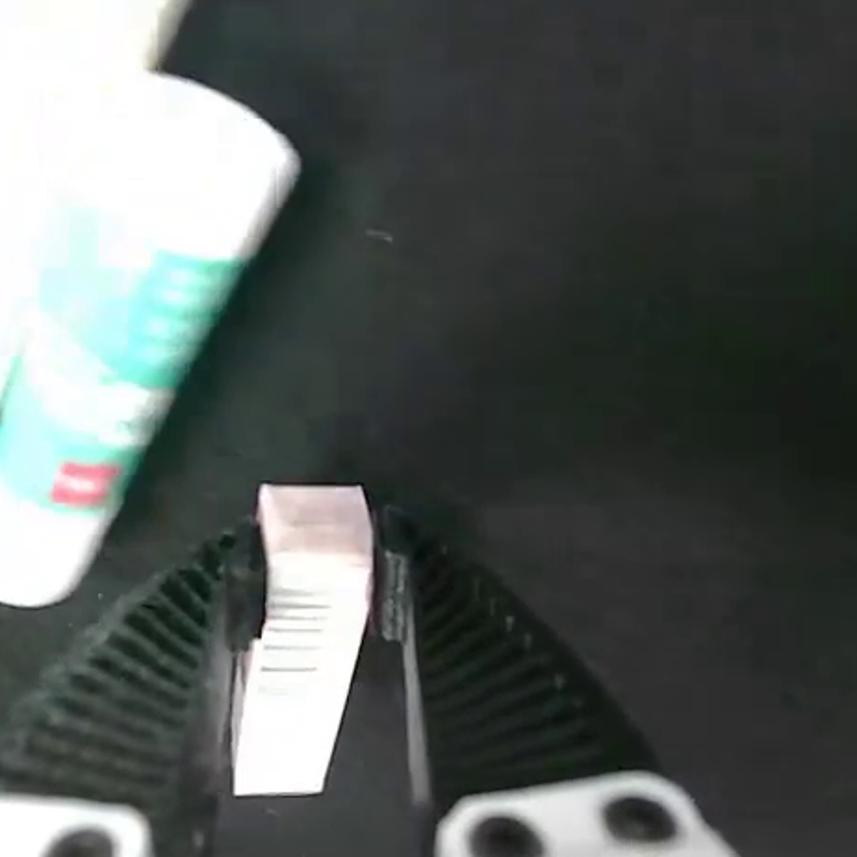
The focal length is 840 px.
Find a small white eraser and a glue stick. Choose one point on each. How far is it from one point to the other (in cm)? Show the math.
Small white eraser: at (318, 529), depth ≈ 12.4 cm
Glue stick: at (173, 184), depth ≈ 10.2 cm
Difference in the image plane ≈ 4.7 cm
Depth difference = 12.4 - 10.2 = 2.2 cm
Straight-line distance = √(difference in the image plane² + depth difference²) = √(4.7² + 2.2²) = 5.2 cm
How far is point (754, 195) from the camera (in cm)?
10.6
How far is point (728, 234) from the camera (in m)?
0.11
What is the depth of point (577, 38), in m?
0.10
